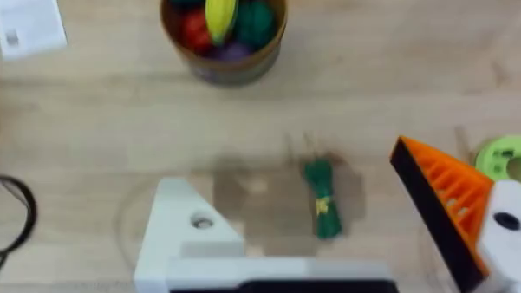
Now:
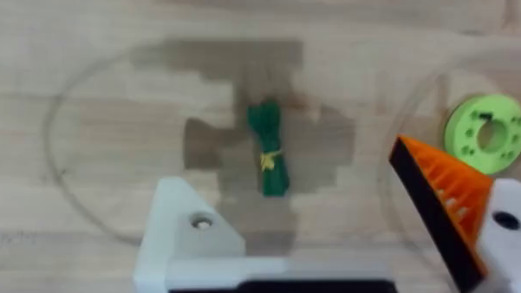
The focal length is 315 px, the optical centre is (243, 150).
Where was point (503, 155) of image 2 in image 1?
out of view
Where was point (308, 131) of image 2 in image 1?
[349, 181]
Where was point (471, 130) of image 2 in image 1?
[498, 167]
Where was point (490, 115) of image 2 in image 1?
[511, 151]
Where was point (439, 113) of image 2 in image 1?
[465, 156]
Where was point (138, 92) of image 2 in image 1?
[210, 162]
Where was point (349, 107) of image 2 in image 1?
[382, 158]
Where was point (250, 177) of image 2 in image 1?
[306, 224]
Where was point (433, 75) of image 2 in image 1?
[451, 126]
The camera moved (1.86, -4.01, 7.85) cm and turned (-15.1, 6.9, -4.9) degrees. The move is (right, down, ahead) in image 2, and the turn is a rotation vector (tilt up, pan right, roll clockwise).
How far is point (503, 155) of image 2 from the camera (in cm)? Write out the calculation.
In image 1: out of view, so can't triangulate
Depth by eye ≈ 36.3 cm
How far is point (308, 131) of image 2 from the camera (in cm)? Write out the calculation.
In image 1: (349, 181)
Lens distortion: small
Without the rotation = (349, 181) rotated by (15.1, -6.9, 4.9) degrees = (309, 105)
Shift in y = 105 - 131 = -26 px
Pixels from centre = 105 - 150 = -45 px
Depth = (focal length · move down - pixels from centre · move ahead) / shift = (315 · (-4.01) - (-45) · 7.85) / (-26) = (-1263.15 - (-353.25)) / (-26) = -909.9 / (-26) = 35.0 cm
